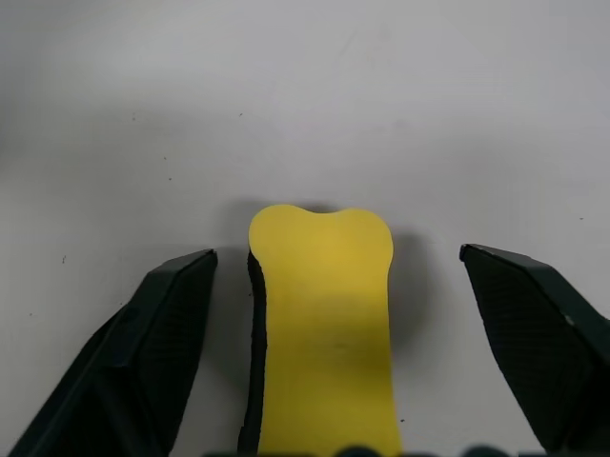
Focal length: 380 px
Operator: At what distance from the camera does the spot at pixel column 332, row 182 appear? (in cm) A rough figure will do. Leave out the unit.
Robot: 13
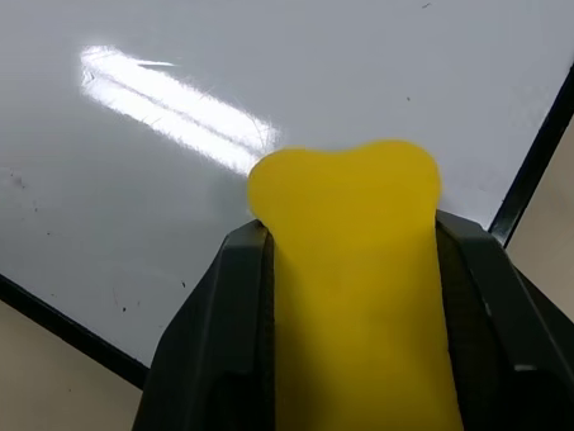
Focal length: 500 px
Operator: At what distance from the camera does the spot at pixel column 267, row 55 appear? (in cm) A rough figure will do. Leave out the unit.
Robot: 12
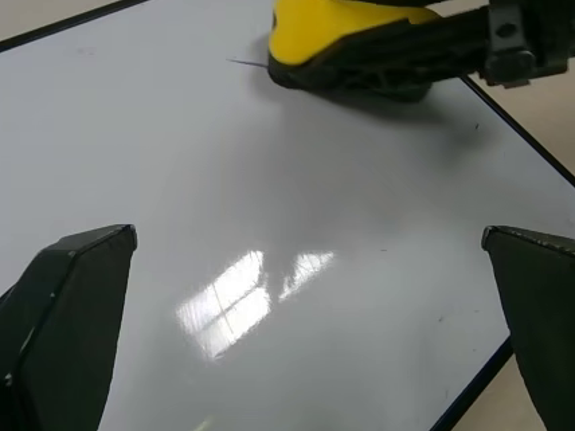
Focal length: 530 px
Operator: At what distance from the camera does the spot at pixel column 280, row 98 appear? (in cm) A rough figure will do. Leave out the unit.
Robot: 22
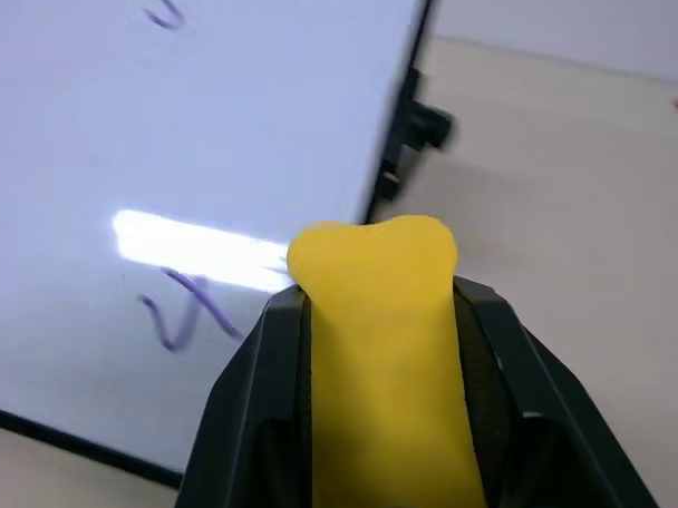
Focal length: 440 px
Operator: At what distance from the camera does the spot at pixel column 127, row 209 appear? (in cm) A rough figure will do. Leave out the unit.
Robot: 14
